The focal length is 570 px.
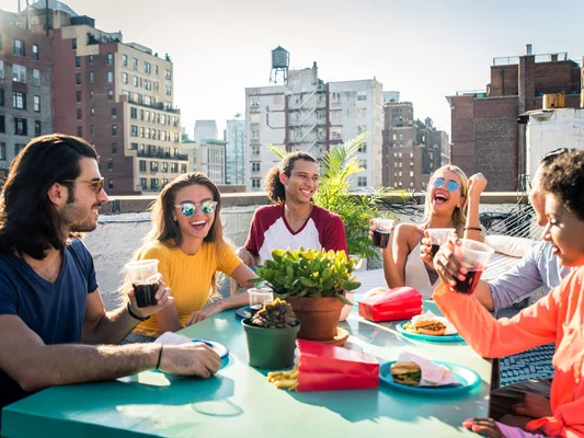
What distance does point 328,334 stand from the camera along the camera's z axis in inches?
83.4

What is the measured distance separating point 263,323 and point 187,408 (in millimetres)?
411

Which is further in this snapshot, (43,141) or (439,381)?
(43,141)

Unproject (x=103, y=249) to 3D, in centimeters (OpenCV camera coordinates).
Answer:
(-169, 27, 510)

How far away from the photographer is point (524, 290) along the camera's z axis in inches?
113

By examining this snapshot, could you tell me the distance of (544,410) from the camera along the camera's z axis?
201cm

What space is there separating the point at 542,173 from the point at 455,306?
57 cm

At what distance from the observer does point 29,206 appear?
2138 millimetres

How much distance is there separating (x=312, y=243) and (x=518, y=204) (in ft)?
11.1

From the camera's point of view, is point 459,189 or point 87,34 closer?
point 459,189

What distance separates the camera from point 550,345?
3.02 meters

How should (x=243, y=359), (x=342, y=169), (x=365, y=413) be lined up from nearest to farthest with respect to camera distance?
(x=365, y=413) < (x=243, y=359) < (x=342, y=169)

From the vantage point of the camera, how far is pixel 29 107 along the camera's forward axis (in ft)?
188

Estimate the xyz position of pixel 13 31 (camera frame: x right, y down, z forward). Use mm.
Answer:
(-27495, -18572, 56431)

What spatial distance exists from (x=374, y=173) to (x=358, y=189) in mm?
71150

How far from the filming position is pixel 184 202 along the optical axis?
3.29 meters

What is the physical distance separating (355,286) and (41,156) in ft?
4.26

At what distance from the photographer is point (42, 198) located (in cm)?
218

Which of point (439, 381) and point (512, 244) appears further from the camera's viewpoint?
point (512, 244)

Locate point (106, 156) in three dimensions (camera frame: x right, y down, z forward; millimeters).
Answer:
(-22388, -7622, 68880)

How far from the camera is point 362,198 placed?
7.15 m

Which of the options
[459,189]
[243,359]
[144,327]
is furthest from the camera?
[459,189]

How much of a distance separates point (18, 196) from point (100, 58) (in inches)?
2915
